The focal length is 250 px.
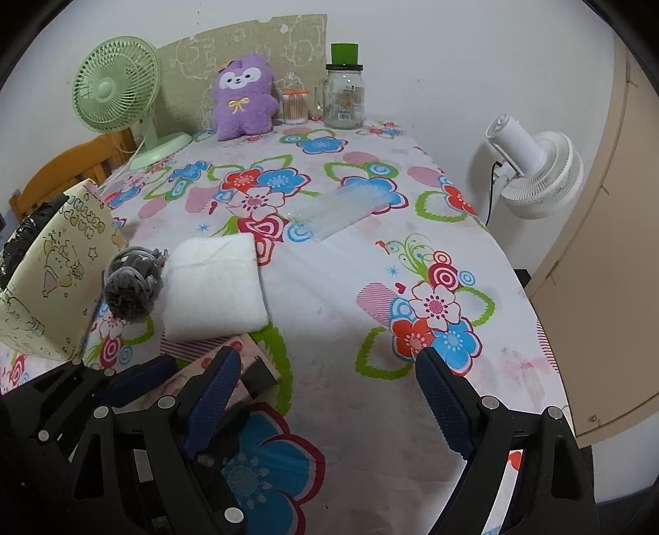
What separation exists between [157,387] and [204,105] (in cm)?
65.5

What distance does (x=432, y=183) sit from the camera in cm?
29.4

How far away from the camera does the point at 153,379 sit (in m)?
0.116

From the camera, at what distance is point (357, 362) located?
0.147 metres

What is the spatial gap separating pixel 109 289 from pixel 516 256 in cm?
132.5

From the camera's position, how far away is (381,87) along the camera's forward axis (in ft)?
1.549

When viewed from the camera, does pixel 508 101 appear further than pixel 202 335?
Yes

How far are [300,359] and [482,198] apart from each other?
2.795 feet

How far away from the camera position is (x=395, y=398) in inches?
5.16

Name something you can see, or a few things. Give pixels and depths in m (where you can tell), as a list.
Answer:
- cream storage bag (54, 280)
- table (330, 313): 0.169 m

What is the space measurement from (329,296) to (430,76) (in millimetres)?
636

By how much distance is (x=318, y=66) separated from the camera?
0.431 metres

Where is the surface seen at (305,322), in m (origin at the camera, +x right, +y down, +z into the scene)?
(-0.014, 0.027, 0.165)

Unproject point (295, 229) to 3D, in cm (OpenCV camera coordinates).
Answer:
(-3.0, -4.9, 22.8)

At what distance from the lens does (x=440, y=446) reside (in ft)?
0.359

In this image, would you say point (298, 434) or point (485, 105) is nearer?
point (298, 434)

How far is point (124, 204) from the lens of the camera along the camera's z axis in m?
0.296

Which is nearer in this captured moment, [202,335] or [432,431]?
[432,431]
